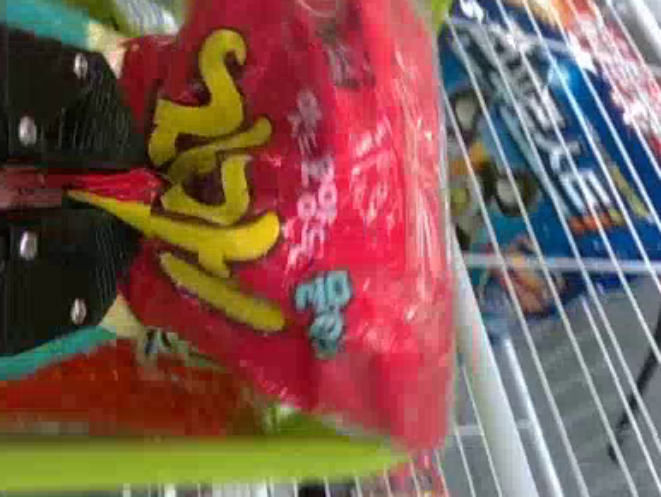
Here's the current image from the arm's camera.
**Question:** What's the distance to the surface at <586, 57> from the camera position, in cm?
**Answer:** 45.0

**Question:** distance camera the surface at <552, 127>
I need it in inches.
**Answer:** 17.3

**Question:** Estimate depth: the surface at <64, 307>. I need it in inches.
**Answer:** 5.8

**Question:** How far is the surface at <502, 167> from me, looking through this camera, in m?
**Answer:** 0.448

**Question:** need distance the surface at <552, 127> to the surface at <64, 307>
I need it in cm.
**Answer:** 37.0

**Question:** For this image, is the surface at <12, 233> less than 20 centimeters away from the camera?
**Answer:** Yes

